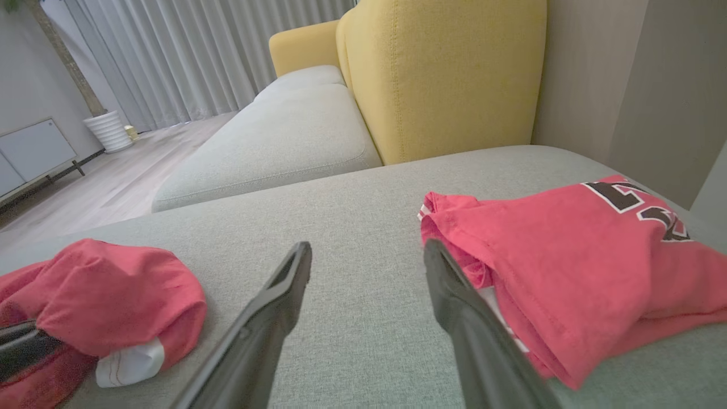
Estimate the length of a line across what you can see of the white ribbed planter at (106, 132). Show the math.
Real size ≈ 27.4 cm
Edge pixels: (97, 137), (122, 125)
Size in pixels = √((122 − 97)² + (137 − 125)²) = 28 px
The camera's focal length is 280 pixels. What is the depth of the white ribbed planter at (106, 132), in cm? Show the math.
Depth = focal length × real size ÷ size in pixels = 280 × 27.4 ÷ 28 = 274.0 cm
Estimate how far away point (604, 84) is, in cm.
41.8
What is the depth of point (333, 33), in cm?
236.8
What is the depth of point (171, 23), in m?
2.927
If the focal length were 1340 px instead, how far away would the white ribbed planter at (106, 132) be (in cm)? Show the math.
Depth = focal length × real size ÷ size in pixels = 1340 × 27.4 ÷ 28 = 1311.3 cm
